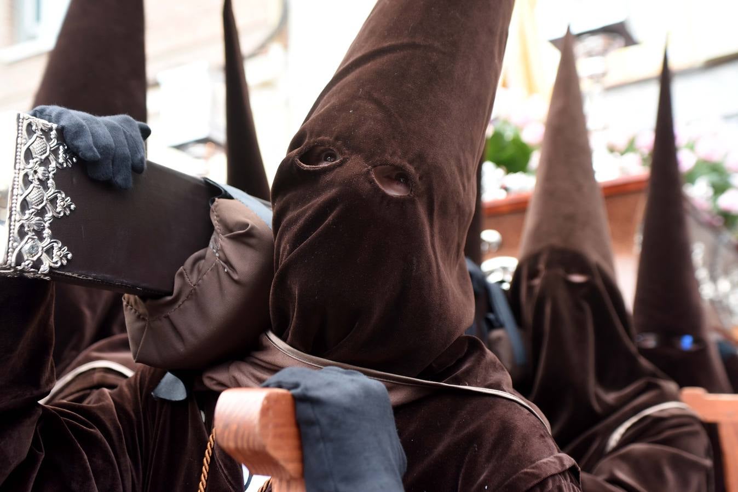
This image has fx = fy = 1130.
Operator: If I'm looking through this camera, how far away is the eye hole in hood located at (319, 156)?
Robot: Depth: 117.2 cm.
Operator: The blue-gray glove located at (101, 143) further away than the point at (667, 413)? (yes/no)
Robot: no
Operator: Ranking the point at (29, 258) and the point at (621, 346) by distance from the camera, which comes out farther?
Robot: The point at (621, 346), it's more distant.
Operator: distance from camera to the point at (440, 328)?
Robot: It's 116.0 cm away.
